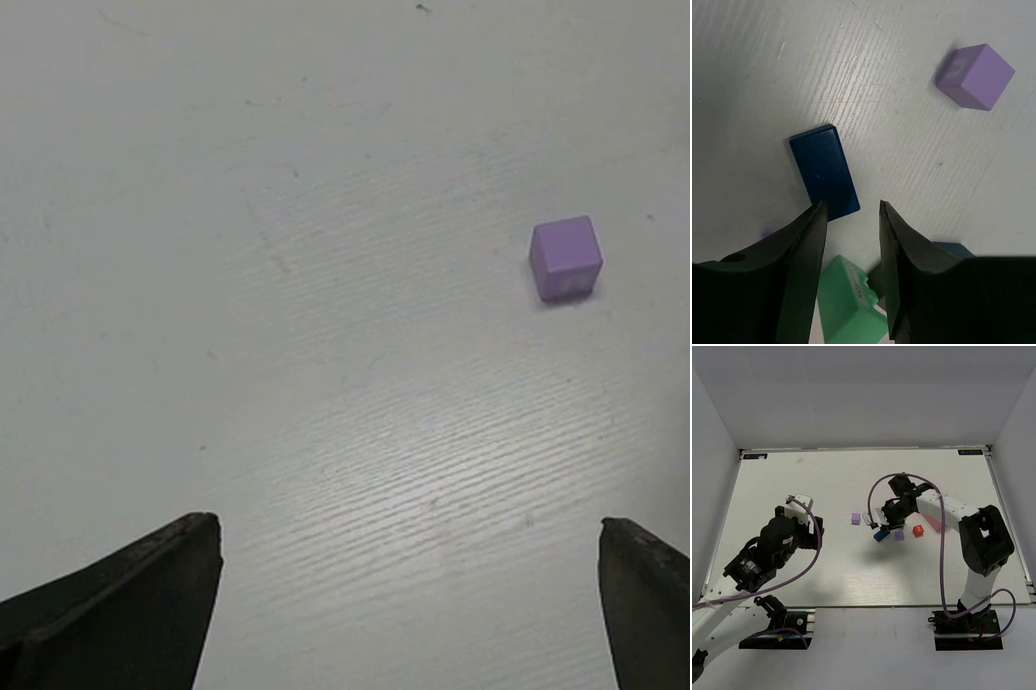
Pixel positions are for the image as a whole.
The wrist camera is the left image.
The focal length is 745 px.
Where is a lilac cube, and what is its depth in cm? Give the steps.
Location: (564, 258)
Endpoints: (558, 222), (572, 298)
Size in pixels = sqrt((572 - 558)^2 + (298 - 222)^2) = 77 px
Physical size ≈ 4.2 cm
Distance = focal length * physical size / size in pixels = 745 * 4.2 / 77 = 40.6 cm
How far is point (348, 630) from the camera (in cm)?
36.2
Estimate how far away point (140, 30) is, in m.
0.462
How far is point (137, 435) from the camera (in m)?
0.391
